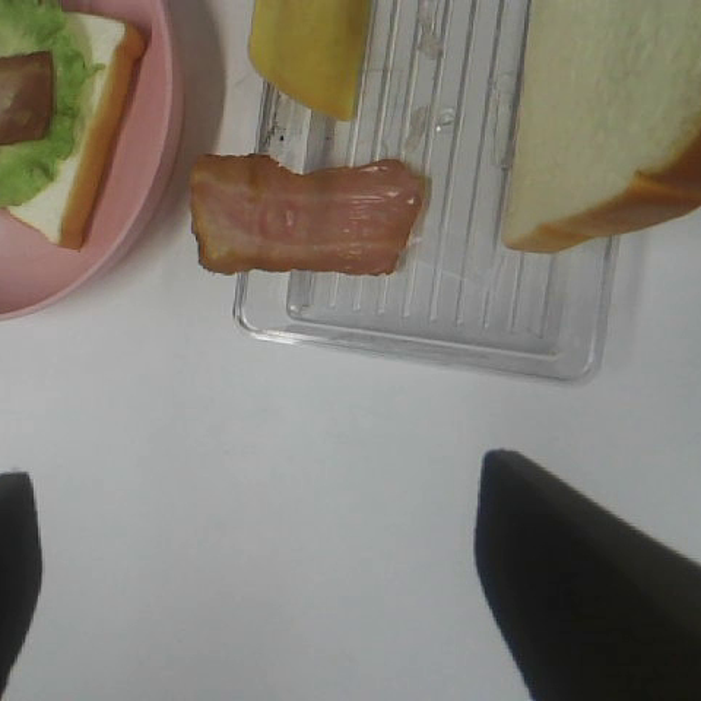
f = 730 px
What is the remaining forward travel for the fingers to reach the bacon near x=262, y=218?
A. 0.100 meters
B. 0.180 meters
B
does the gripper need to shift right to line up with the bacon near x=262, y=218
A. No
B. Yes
B
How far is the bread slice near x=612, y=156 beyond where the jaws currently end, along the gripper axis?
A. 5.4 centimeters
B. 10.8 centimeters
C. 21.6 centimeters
B
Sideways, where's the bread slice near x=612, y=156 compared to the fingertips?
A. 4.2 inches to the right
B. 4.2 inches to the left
A
